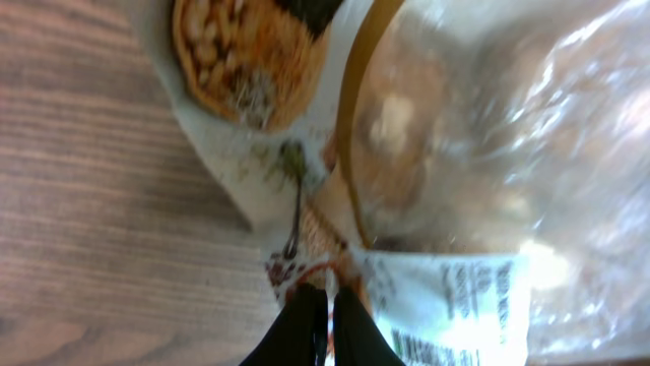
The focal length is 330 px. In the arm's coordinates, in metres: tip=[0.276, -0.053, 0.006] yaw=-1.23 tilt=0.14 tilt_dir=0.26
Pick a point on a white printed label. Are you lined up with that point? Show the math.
White printed label: at (450, 300)
Where the gripper would land: (322, 300)
Error right in the image ≈ 0.039 m
Error up in the image ≈ -0.004 m
Image right, in the arm's axes = (cos(yaw), sin(yaw)) = (cos(-1.23), sin(-1.23)) = (0.334, -0.942)
Image up, in the arm's axes = (-sin(yaw), cos(yaw)) = (0.942, 0.334)
Move = error right * image right + error up * image up = 0.039 * (0.334, -0.942) + (-0.004) * (0.942, 0.334) = (0.009, -0.038) m
Goal = tip + move = (0.276, -0.053) + (0.009, -0.038) = (0.285, -0.091) m
Distance to move = sqrt(0.009^2 + (-0.038)^2) = 0.039 m
Lined up (within 0.02 m)? 0.039 >= 0.02, so no
